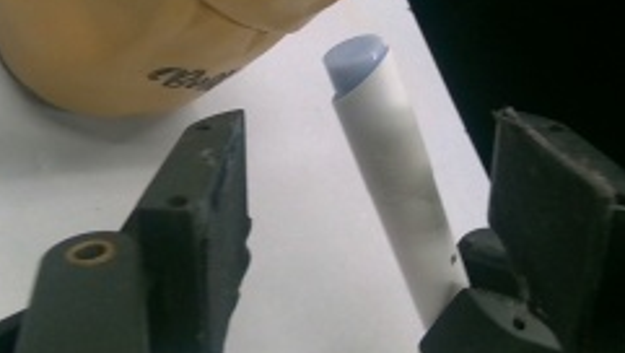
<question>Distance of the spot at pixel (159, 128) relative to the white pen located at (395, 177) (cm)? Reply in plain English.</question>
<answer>That's roughly 11.3 centimetres.</answer>
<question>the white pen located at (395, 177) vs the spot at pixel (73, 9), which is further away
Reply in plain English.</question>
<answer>My answer is the spot at pixel (73, 9).</answer>
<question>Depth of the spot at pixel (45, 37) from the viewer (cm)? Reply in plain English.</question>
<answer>Estimated at 14.0 centimetres.</answer>
